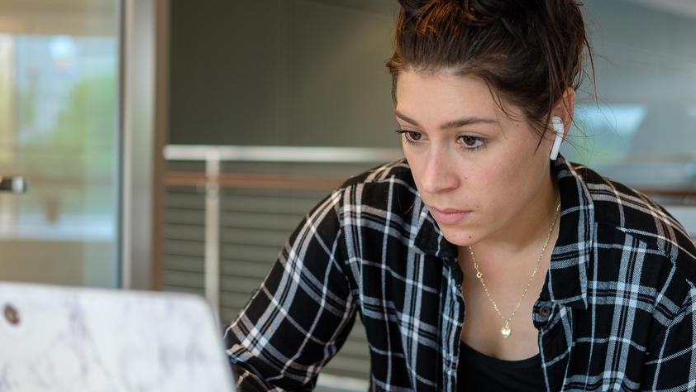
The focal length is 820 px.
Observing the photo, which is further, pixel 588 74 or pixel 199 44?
pixel 199 44

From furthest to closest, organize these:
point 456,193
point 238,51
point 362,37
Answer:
1. point 238,51
2. point 362,37
3. point 456,193

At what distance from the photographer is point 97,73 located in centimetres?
229

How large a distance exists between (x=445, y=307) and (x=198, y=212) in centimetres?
323

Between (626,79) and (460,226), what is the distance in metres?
1.49

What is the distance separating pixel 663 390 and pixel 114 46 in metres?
1.83

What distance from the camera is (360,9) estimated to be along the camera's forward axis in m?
2.75

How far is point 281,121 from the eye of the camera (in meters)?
3.35

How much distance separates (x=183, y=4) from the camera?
12.2 feet

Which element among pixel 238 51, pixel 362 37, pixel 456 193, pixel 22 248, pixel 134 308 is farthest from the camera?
pixel 238 51

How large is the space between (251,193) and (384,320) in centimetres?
273

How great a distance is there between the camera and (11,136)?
1991mm

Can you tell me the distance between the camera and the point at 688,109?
2.25 m

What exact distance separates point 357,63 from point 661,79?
103cm

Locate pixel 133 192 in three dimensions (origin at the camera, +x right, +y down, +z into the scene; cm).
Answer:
(-63, -1, 239)

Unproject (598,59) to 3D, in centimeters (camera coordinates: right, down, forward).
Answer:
(67, -36, 218)

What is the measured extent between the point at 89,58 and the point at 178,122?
5.56 ft

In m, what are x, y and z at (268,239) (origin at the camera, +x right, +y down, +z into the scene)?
(-0.38, 0.21, 3.85)

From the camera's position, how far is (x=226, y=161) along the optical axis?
12.7 feet

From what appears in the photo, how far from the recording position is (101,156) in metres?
2.34

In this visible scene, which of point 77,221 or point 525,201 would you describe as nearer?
point 525,201

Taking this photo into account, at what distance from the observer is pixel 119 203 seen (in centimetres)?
239
